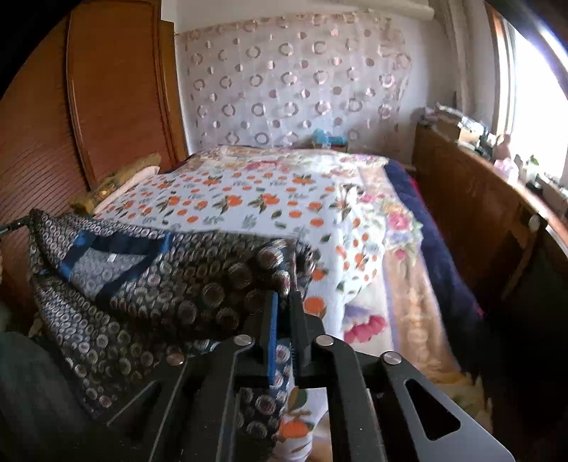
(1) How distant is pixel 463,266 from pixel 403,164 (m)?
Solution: around 1.26 m
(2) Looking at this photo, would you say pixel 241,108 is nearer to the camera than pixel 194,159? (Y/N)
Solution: N
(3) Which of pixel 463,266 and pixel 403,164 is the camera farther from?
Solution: pixel 403,164
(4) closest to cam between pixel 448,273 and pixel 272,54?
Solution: pixel 448,273
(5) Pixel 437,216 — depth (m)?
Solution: around 1.40 m
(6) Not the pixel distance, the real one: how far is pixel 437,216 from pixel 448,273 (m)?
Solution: around 1.09 m
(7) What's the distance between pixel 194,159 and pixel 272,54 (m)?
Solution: around 1.26 m
